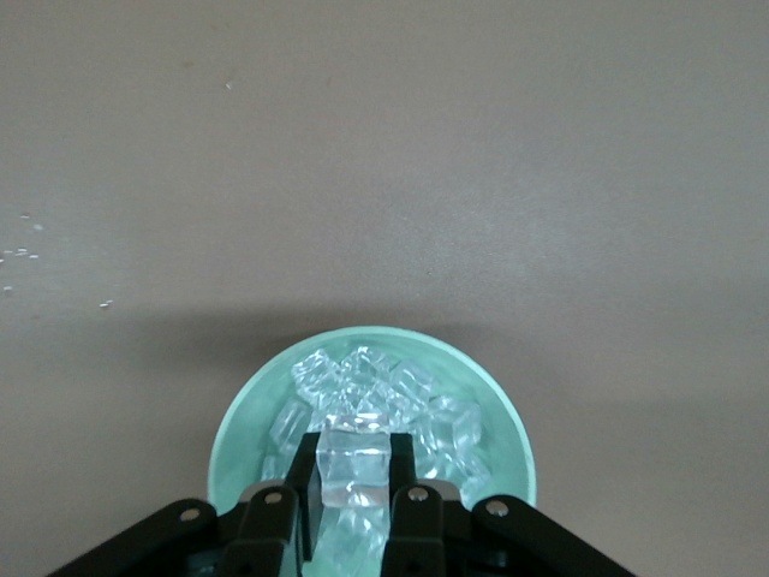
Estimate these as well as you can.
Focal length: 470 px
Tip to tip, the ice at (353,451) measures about 3 cm.
